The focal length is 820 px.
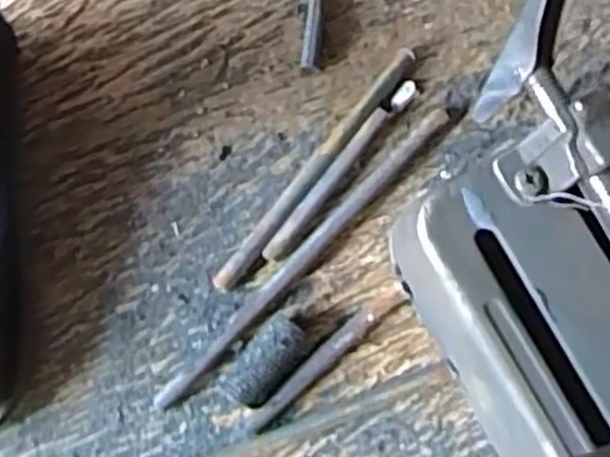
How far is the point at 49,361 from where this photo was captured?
49.2 cm

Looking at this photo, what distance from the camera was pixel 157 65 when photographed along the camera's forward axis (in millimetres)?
529

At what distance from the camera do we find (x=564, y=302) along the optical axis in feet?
1.47

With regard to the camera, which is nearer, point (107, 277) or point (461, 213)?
point (461, 213)

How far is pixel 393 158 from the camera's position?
20.54 inches

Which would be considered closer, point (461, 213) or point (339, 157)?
point (461, 213)

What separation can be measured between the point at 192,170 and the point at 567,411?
10.24 inches

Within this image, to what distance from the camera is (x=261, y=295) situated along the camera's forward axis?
0.50 meters

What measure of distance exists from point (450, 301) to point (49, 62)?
0.963 feet

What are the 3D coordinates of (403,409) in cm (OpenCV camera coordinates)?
(5.9, 10.9, 50.1)

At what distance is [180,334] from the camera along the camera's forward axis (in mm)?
499

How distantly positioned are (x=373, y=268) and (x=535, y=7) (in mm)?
189

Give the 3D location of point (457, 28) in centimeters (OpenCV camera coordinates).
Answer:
(10.1, -13.3, 54.2)

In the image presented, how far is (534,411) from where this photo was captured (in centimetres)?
43.7

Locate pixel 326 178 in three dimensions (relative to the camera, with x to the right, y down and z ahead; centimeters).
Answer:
(1.4, -3.2, 51.6)

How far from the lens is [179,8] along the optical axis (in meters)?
0.54

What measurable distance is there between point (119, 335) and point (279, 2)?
238 millimetres

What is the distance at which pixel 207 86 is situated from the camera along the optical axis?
529 millimetres

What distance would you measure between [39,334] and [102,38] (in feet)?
0.63

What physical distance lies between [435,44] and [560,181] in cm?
14.8
